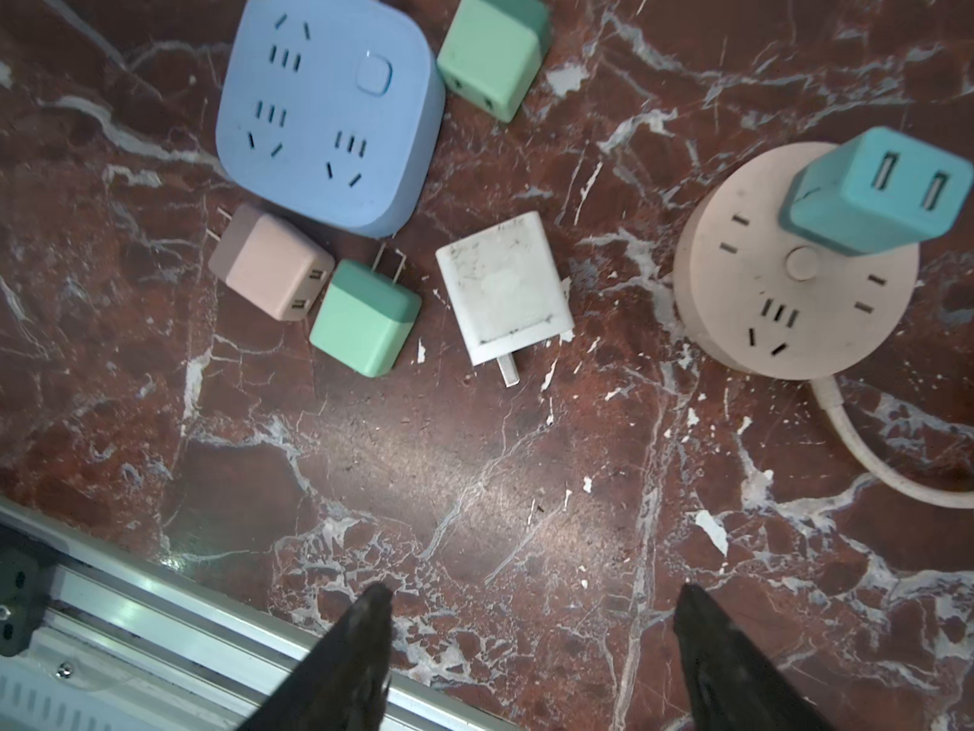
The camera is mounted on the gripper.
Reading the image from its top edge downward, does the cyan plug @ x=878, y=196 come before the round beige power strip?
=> Yes.
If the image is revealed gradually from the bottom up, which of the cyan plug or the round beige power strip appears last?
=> The cyan plug.
